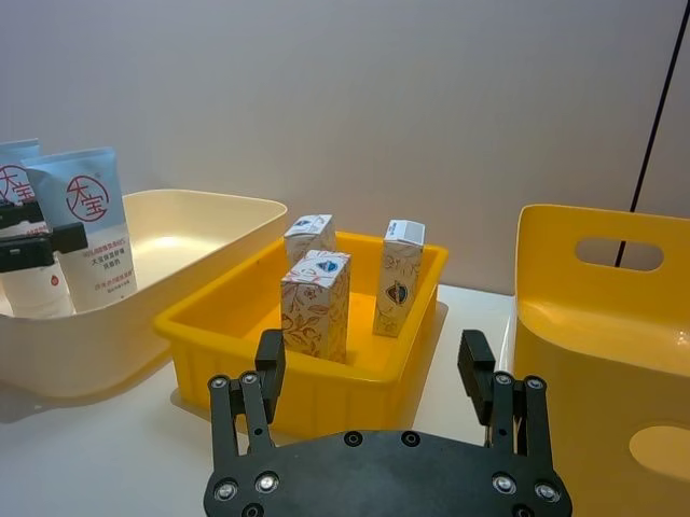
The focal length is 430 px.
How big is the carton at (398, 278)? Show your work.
Actual span ~ 11.1 cm
Edges: (391, 336), (406, 221)
Apparent span = sqrt((406 - 391)**2 + (336 - 221)**2) = 116 px
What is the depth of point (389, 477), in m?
0.107
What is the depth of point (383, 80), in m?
0.473
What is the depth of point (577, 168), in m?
0.437
